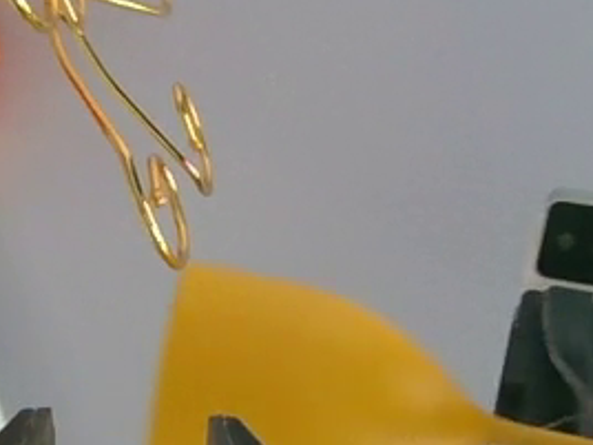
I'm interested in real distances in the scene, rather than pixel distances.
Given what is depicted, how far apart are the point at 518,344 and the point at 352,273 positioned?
436 millimetres

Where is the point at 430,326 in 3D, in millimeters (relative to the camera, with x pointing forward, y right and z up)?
(901, 119, -97)

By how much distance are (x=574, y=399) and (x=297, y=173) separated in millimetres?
500

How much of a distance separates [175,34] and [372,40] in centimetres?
17.9

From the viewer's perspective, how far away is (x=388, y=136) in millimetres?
886

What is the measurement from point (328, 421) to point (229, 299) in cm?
5.4

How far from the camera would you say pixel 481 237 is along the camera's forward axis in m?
0.889

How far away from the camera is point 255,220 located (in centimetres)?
90.5

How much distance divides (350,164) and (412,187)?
0.059 metres

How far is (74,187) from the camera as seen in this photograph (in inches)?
36.08

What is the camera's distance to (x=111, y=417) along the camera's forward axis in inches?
36.93

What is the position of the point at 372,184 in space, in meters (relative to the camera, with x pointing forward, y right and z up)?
(0.892, 0.065, 0.032)

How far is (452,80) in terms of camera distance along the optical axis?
876 millimetres

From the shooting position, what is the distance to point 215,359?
319mm

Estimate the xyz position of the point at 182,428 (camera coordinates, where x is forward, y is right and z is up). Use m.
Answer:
(0.317, -0.039, -0.070)

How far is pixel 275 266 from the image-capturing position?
90.8cm

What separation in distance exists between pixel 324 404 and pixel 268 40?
612mm

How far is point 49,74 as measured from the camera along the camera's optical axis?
0.907 metres
